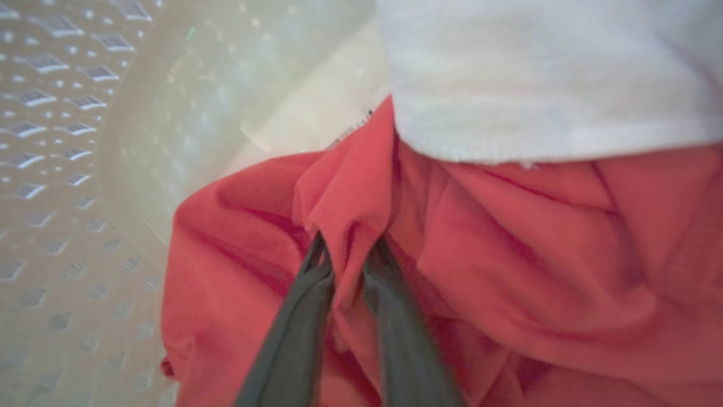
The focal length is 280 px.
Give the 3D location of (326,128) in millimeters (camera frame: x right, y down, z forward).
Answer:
(-14, -30, 123)

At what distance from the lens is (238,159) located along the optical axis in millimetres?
129

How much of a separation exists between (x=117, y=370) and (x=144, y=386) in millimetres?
13

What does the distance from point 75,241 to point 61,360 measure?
45mm

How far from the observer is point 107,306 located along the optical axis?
0.378 ft

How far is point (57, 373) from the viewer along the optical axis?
0.092 m

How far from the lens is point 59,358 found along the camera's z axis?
0.310 ft

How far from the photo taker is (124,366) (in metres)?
0.112

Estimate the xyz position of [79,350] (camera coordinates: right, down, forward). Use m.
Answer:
(-0.109, 0.061, 0.101)

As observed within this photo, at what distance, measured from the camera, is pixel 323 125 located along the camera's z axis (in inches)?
4.84

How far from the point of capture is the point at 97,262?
115 mm

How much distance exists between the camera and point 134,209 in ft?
0.413

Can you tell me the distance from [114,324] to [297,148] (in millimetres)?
111

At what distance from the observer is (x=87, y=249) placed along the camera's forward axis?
0.365 ft

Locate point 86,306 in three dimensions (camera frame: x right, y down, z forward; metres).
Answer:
(-0.112, 0.046, 0.108)

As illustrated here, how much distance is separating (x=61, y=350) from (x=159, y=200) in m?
0.067
